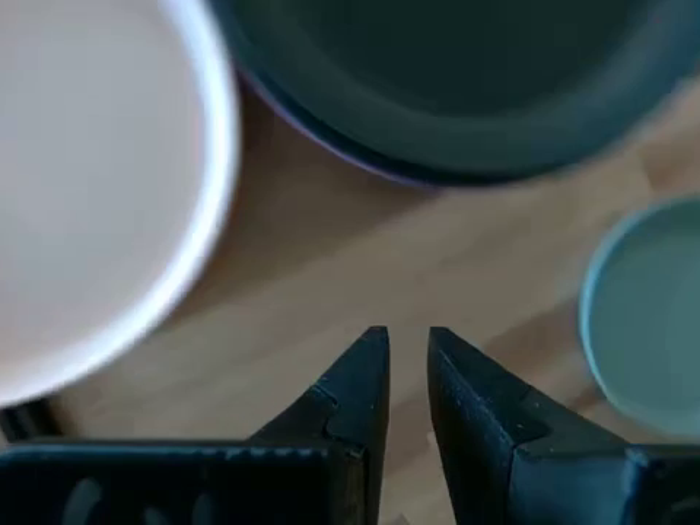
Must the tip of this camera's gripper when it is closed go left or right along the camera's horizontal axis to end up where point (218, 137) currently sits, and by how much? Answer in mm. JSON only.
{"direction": "left", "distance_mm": 62}

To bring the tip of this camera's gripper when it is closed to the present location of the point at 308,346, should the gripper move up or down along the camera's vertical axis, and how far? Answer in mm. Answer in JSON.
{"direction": "down", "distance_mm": 40}

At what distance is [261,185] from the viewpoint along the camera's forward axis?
334 millimetres

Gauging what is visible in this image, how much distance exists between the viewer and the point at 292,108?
15.0 centimetres

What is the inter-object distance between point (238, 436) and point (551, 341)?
245 mm

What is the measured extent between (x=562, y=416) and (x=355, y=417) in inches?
1.15

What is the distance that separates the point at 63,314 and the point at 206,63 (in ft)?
0.356

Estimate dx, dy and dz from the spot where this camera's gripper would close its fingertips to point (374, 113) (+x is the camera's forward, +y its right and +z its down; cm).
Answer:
(4.6, -0.7, -6.9)

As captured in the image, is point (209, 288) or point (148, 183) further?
point (209, 288)

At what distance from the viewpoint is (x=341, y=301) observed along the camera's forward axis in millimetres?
342

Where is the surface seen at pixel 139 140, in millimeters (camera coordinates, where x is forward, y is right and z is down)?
(186, -81, -47)

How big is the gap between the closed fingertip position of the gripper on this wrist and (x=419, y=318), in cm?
24.3

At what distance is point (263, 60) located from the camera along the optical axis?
0.471ft

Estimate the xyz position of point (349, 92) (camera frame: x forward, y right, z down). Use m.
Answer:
(0.154, 0.000, -0.055)

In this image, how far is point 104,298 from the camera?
18.0 cm

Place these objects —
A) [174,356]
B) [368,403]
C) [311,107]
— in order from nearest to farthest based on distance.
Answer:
[368,403] < [311,107] < [174,356]

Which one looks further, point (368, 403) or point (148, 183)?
point (148, 183)

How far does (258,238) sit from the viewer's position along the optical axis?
0.335 metres

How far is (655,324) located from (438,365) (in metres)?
0.357

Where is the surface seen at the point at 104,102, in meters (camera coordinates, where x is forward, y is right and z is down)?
(0.185, -0.094, -0.061)

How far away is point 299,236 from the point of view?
338 millimetres

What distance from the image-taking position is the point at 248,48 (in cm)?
14.3

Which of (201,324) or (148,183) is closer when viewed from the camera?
(148,183)

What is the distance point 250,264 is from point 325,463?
0.309 meters

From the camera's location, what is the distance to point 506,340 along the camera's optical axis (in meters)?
0.355

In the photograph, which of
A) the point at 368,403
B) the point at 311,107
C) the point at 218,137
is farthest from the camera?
the point at 218,137

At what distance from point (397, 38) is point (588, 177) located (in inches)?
10.19
